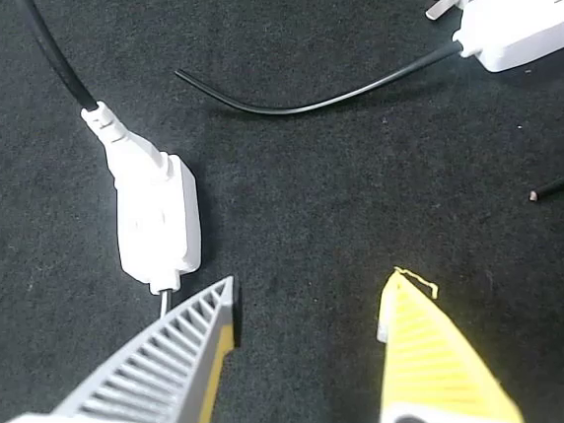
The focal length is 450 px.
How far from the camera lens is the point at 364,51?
20.8cm

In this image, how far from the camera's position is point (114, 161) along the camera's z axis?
6.53 inches

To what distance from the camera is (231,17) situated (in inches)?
9.24

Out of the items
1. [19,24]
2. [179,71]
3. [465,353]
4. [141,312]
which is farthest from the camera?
[19,24]

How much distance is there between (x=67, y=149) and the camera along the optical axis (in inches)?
8.77

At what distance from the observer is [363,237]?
173 millimetres

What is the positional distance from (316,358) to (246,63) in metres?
0.141

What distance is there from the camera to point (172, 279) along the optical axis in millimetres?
170

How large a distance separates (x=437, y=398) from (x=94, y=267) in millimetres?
157

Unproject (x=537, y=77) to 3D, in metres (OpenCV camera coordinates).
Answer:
(0.102, -0.054, 0.185)

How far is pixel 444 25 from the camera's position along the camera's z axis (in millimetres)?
205

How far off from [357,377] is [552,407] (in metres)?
0.058

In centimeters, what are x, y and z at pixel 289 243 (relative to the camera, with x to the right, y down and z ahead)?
(0.3, 1.3, 17.8)

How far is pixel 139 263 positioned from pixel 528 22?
173 millimetres

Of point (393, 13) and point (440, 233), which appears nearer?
point (440, 233)

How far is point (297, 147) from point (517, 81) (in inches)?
3.61

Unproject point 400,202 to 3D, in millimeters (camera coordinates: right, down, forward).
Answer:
(46, -3, 176)

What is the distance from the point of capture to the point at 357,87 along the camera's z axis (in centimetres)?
20.0

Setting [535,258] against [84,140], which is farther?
[84,140]

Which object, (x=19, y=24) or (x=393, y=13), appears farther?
(x=19, y=24)

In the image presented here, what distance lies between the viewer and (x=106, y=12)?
25.7cm

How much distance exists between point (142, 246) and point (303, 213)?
0.064 meters

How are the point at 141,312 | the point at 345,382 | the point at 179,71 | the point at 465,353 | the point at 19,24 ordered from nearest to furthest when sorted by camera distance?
the point at 465,353 < the point at 345,382 < the point at 141,312 < the point at 179,71 < the point at 19,24
